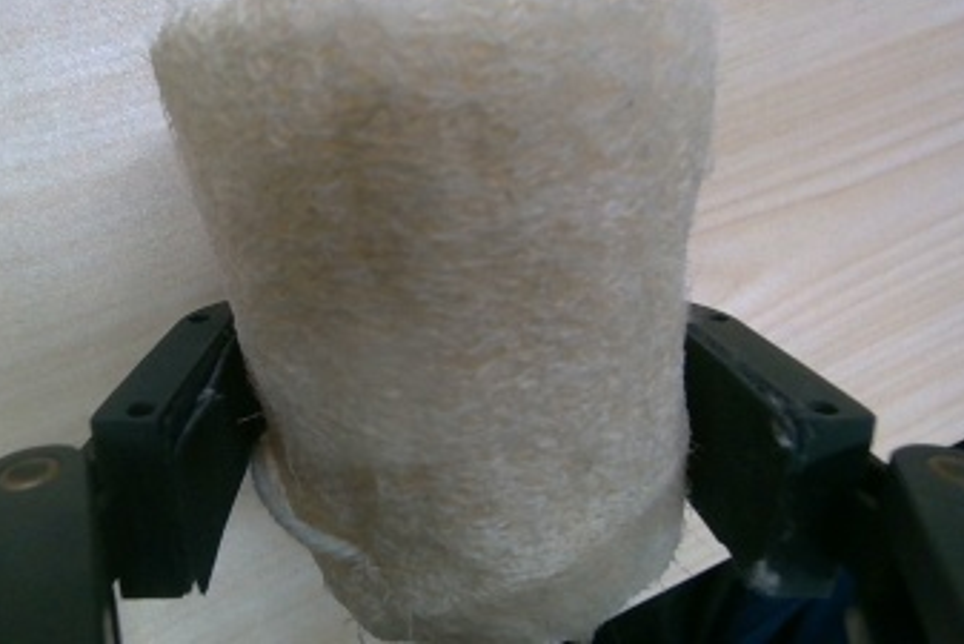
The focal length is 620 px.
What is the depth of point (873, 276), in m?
0.150
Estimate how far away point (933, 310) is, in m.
0.156
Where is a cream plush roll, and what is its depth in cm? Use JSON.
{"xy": [439, 115], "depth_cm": 5.1}
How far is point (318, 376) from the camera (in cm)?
6.5
